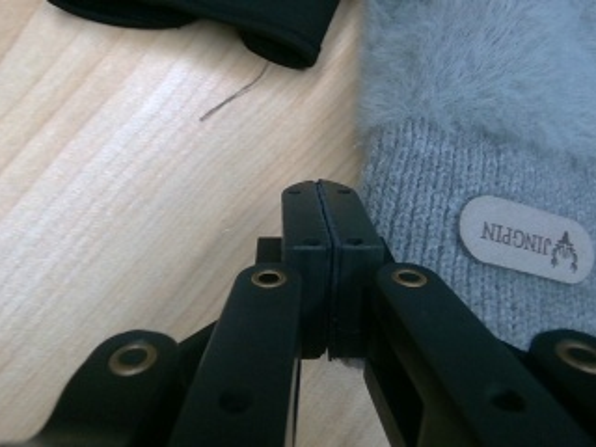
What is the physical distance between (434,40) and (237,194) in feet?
0.290

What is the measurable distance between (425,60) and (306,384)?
115 millimetres

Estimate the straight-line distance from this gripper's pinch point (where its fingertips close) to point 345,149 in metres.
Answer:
0.038

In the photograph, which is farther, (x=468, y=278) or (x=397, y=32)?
(x=397, y=32)

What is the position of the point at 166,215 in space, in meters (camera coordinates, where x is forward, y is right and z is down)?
(0.124, -0.041, -0.003)

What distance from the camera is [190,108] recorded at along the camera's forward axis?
0.435 feet

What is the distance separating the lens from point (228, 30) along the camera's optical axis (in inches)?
5.52

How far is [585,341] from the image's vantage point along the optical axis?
63 millimetres

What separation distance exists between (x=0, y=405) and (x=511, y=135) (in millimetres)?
176

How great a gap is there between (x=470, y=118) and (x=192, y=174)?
0.095 metres

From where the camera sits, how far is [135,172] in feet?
0.413

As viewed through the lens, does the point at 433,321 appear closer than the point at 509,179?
Yes

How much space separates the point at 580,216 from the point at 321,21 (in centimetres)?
10.8

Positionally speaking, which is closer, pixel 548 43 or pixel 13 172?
pixel 13 172

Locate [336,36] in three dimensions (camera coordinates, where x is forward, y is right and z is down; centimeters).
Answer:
(14.5, 1.4, -6.7)

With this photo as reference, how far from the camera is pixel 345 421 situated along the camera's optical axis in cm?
11.9

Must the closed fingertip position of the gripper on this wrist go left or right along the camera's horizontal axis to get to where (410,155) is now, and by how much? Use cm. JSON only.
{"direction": "right", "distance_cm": 3.4}

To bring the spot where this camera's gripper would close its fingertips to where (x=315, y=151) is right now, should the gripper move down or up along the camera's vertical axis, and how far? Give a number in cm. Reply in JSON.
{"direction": "up", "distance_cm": 1.9}

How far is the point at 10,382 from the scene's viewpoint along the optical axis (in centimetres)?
10.9

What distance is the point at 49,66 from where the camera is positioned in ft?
0.424

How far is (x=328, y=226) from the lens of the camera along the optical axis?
0.092 m

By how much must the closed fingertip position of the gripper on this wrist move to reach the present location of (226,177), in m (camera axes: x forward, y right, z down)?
(0.021, -0.025, -0.010)

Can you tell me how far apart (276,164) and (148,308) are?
0.195ft

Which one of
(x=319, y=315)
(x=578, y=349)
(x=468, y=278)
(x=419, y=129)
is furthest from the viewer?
(x=419, y=129)

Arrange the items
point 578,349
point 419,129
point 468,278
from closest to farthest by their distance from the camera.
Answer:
point 578,349, point 468,278, point 419,129

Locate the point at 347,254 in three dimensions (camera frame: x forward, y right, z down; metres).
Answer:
(0.082, 0.010, 0.006)

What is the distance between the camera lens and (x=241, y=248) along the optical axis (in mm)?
125
